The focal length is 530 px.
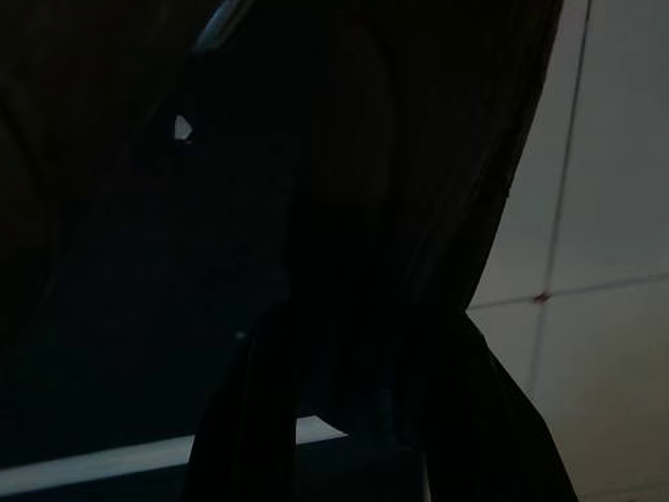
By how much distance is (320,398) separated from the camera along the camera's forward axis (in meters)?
0.102

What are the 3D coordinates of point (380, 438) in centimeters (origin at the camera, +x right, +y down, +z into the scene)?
(0.8, 3.4, 9.9)

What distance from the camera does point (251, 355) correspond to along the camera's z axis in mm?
85

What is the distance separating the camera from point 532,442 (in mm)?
74

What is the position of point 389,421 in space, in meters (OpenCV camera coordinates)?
(0.010, 0.030, 0.096)

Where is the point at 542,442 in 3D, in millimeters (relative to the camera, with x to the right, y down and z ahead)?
(28, 26, 75)

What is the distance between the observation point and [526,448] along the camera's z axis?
2.88 inches

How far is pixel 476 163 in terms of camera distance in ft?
0.295

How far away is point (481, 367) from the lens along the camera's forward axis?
8.4 cm

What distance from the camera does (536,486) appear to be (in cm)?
6.9

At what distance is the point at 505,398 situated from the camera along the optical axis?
79 mm

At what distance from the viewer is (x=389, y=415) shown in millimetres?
95
